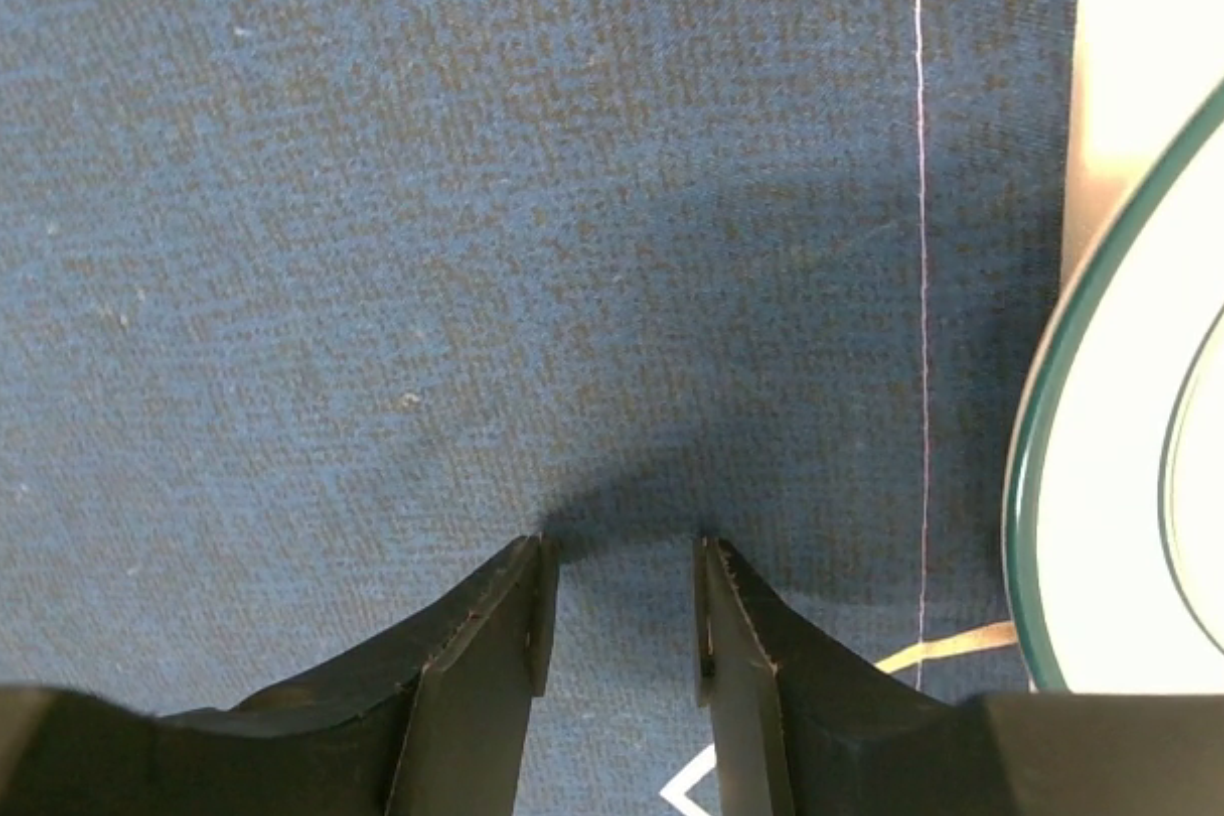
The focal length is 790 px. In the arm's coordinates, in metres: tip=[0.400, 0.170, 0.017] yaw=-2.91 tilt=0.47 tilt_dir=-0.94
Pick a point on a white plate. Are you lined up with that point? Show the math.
White plate: at (1142, 482)
Going straight down, the gripper lands at: (623, 550)
Offset right in the image ≈ 0.084 m
Offset up in the image ≈ 0.025 m
Image right, in the arm's axes = (cos(yaw), sin(yaw)) = (cos(-2.91), sin(-2.91)) = (-0.973, -0.230)
Image up, in the arm's axes = (-sin(yaw), cos(yaw)) = (0.230, -0.973)
Move = offset right * image right + offset up * image up = 0.084 * (-0.973, -0.230) + 0.025 * (0.230, -0.973) = (-0.076, -0.044) m
Goal = tip + move = (0.400, 0.170) + (-0.076, -0.044) = (0.324, 0.126) m
Length of the move = sqrt((-0.076)^2 + (-0.044)^2) = 0.088 m
Lined up (within 0.02 m)? 0.088 >= 0.02, so no
